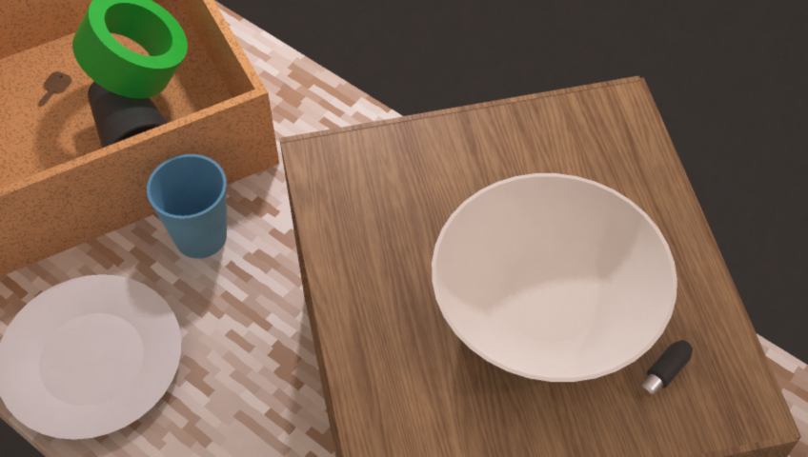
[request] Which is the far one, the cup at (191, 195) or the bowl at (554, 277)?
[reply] cup
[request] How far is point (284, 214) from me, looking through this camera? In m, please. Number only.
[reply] 1.23
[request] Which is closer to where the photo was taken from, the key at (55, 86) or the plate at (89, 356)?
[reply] plate
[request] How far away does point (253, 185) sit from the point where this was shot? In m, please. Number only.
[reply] 1.25
